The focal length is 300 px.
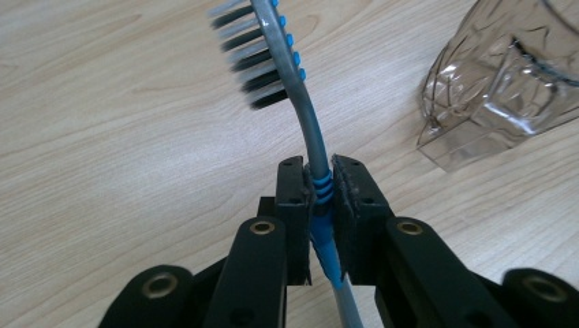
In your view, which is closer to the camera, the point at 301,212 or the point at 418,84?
the point at 301,212

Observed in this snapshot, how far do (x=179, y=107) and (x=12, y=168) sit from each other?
0.366ft

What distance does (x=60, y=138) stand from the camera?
7.60 inches

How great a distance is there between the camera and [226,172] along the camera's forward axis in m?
0.187

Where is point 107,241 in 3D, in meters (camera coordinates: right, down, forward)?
(-0.110, 0.046, 0.177)

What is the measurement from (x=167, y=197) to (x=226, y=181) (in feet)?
0.123

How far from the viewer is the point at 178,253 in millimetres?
175

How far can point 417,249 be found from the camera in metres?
0.065

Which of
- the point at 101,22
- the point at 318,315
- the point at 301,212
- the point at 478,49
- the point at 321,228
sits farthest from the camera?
the point at 101,22

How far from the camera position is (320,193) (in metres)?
0.102

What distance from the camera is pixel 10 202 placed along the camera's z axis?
18.3 centimetres

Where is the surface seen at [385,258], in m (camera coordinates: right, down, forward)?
(0.024, 0.024, 0.075)

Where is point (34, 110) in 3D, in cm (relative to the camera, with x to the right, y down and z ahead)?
(-17.2, -3.7, 19.8)

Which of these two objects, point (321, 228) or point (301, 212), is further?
point (321, 228)

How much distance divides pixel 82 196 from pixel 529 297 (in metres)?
0.216

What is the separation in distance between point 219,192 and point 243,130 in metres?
0.043

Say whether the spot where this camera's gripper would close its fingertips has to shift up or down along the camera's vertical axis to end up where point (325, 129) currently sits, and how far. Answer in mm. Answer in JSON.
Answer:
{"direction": "up", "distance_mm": 30}

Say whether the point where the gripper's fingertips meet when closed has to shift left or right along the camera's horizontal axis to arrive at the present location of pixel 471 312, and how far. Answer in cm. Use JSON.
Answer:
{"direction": "right", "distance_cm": 2.0}

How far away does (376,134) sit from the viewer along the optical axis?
19.3cm

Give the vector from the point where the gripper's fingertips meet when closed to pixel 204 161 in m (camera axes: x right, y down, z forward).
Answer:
(-0.064, -0.009, 0.075)

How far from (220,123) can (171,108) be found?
0.116 feet

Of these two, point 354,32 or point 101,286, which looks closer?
point 101,286

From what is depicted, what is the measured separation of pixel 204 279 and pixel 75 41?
9.05 inches

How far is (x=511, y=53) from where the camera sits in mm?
114

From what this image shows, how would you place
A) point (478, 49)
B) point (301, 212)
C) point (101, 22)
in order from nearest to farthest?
point (301, 212)
point (478, 49)
point (101, 22)

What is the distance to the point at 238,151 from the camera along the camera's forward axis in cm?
19.0

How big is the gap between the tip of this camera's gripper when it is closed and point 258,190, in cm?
7.7
